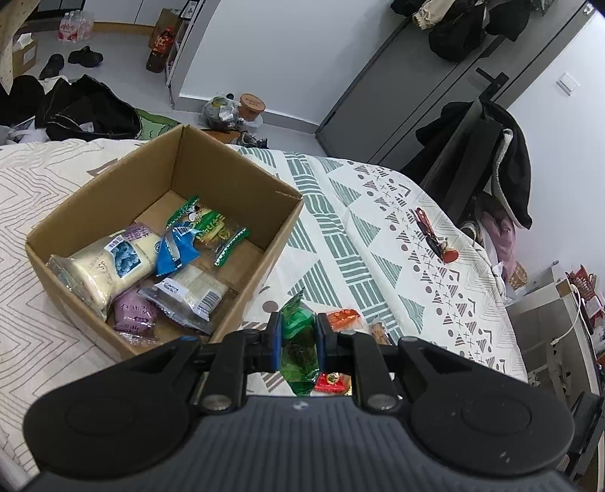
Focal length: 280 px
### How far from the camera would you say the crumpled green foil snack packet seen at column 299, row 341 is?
13.1 centimetres

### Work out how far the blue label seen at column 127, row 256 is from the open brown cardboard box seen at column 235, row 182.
13.1 centimetres

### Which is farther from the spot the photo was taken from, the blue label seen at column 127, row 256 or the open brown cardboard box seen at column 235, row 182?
The open brown cardboard box

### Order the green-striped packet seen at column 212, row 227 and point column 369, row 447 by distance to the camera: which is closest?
Point column 369, row 447

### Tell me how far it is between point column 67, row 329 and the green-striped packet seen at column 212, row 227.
18.0 centimetres

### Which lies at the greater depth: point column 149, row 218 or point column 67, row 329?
Point column 149, row 218

